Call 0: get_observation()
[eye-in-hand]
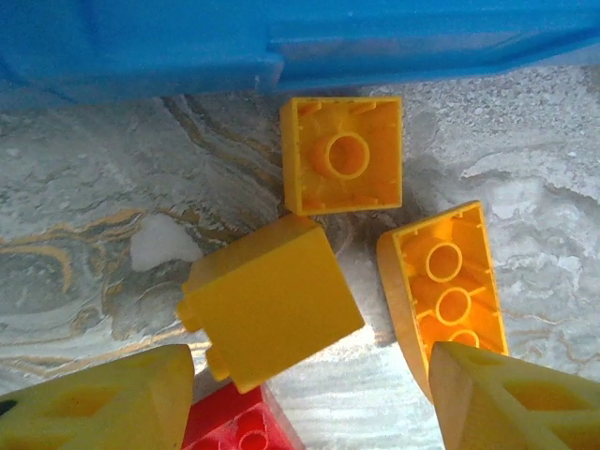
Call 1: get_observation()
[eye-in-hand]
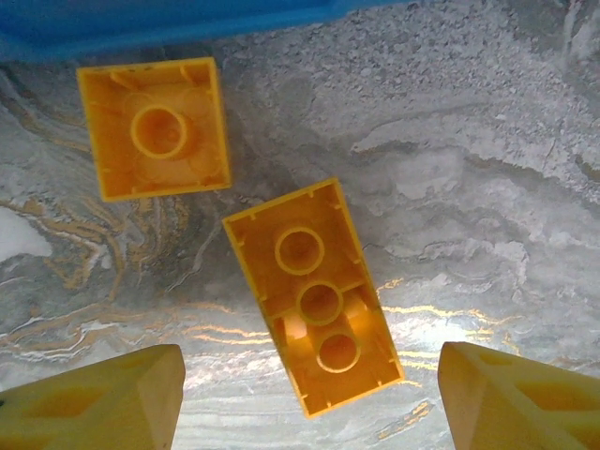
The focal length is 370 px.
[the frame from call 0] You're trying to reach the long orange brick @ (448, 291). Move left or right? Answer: right
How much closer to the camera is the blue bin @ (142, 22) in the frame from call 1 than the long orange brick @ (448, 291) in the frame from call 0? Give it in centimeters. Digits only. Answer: 4.2
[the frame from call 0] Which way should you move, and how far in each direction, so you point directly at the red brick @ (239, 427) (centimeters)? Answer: 2.1 to the left, then 3.3 down
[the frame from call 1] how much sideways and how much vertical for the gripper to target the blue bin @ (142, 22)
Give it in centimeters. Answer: 3.6 to the left, then 7.7 up
